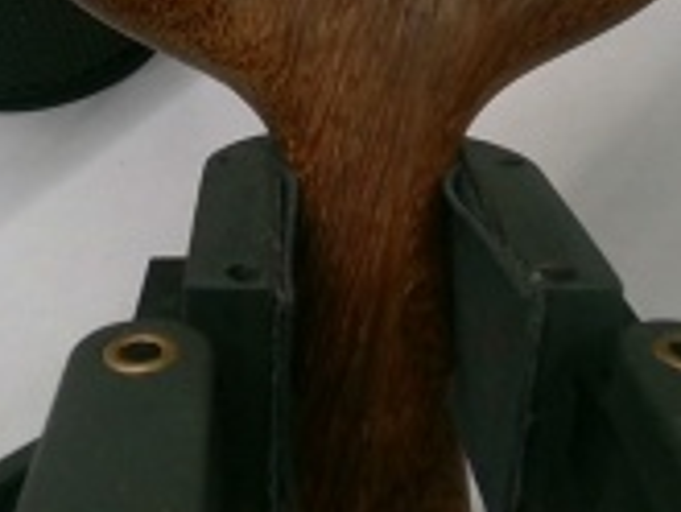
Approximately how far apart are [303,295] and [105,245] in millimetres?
140

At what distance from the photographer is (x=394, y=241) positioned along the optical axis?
0.090m

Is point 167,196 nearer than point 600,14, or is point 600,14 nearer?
point 600,14

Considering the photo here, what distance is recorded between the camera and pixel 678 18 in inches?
10.00

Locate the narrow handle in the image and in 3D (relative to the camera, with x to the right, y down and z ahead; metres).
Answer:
(369,348), at (0.003, 0.009, 0.089)

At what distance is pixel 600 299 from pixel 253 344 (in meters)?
0.028

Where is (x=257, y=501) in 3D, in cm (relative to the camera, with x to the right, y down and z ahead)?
(-0.7, 2.1, 7.9)

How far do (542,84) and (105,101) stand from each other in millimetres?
123

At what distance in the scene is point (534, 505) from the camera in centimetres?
8.1

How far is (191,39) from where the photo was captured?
8.9 centimetres

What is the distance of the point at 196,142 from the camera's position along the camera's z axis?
23.9 cm

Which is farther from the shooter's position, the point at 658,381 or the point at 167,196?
the point at 167,196

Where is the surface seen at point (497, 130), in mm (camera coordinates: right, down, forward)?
(40, -33, 233)

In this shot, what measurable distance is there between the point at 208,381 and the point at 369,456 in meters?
0.028

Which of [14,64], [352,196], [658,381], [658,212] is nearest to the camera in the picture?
[658,381]

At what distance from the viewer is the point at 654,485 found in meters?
0.066

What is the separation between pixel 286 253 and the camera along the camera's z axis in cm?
8.0

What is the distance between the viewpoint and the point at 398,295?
0.295 ft
